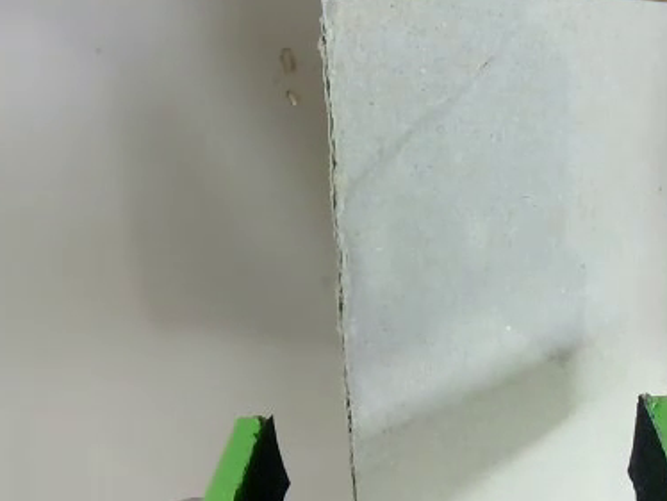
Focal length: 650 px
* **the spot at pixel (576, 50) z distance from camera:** 0.134 meters.
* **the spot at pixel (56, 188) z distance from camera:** 0.235 meters.
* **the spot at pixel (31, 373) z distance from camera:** 0.257 meters.
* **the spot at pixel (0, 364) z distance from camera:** 0.253 meters.
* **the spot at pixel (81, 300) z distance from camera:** 0.251 meters.
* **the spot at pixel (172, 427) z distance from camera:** 0.278 meters.
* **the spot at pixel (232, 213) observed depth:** 0.252 meters.
